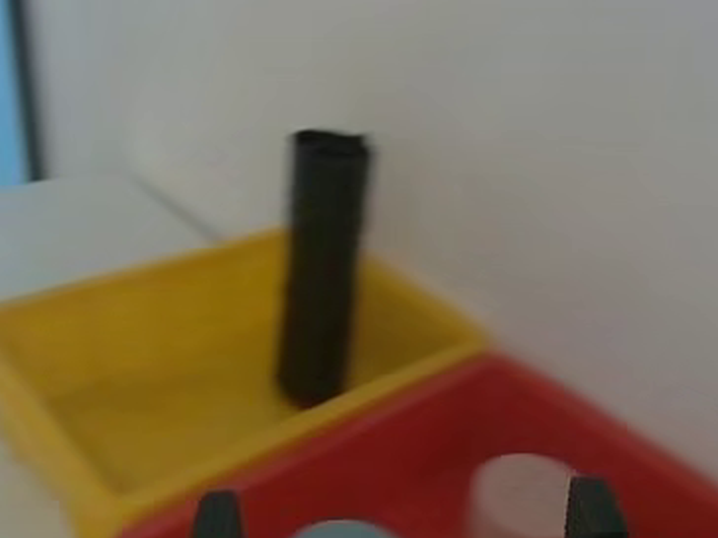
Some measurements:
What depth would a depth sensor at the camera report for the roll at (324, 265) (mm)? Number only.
425
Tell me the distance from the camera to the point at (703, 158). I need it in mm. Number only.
334
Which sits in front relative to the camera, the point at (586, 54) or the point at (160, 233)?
point at (586, 54)
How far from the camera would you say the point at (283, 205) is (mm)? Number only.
588
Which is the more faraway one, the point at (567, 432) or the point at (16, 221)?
point at (16, 221)
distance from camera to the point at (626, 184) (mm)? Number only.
365
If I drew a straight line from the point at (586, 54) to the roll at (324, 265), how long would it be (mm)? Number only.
168
